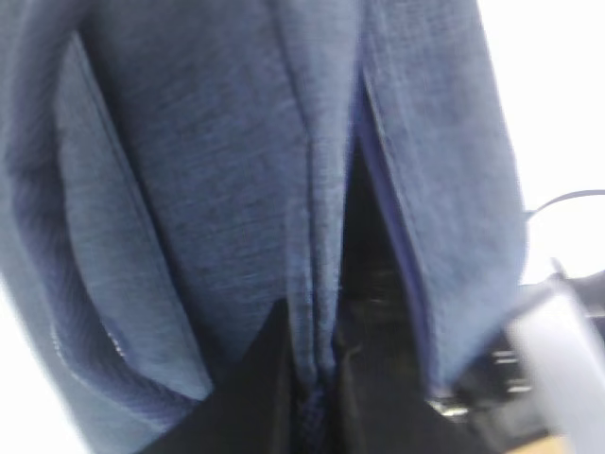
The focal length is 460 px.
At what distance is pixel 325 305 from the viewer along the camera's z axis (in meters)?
0.095

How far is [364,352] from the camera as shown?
0.301 ft

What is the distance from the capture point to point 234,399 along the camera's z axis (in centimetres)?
7.6

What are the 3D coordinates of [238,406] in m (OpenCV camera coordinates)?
(-0.010, 0.031, 0.074)

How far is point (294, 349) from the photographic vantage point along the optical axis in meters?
0.094

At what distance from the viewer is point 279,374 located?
8.3cm

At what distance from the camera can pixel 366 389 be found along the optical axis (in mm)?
78

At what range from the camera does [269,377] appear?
82 millimetres

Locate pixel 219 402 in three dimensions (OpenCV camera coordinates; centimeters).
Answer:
(-1.3, 3.1, 7.5)

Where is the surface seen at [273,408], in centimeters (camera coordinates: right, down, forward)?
(-0.5, 3.1, 7.3)

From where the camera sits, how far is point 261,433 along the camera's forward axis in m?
0.066

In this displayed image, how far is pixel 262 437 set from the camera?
0.212 ft
